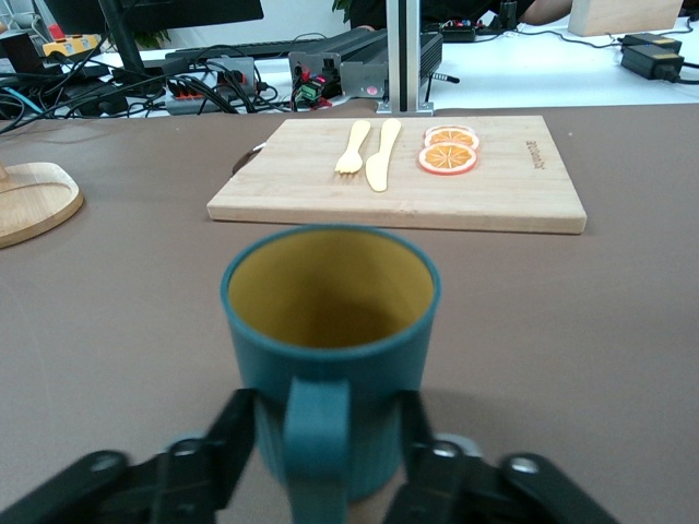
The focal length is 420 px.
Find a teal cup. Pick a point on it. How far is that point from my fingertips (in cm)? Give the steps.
Where the fingertips would meet: at (326, 426), depth: about 16.4 cm
Teal cup: at (331, 302), depth: about 19.8 cm
Forward = object depth - fingertip depth = 19.8 - 16.4 = 3.4 cm
Right of the fingertips: about 0.0 cm
Down from the fingertips: about -4.5 cm
Total distance = sqrt(forward^2 + right^2 + down^2) = sqrt(3.4^2 + 0.0^2 + (-4.5)^2) = 5.6 cm
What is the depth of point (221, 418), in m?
0.14
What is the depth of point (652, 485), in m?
0.18
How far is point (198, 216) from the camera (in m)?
0.41
